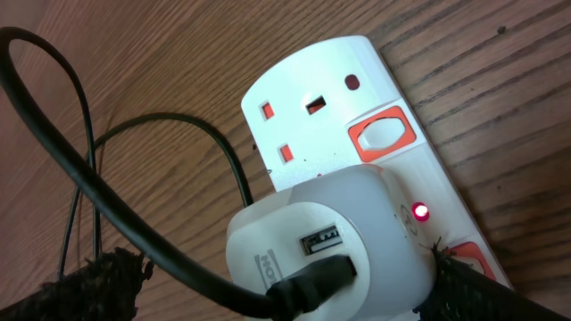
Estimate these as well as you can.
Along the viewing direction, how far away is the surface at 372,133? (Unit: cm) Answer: 11.0 cm
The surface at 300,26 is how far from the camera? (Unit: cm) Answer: 15.3 cm
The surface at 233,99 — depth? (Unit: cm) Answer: 17.8 cm
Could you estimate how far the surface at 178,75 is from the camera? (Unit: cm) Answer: 20.5 cm
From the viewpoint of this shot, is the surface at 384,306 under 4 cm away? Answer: No
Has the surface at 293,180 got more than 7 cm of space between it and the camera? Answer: Yes
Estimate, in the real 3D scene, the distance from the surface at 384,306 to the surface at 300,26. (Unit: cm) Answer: 13.5 cm
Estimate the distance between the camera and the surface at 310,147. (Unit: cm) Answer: 12.3 cm
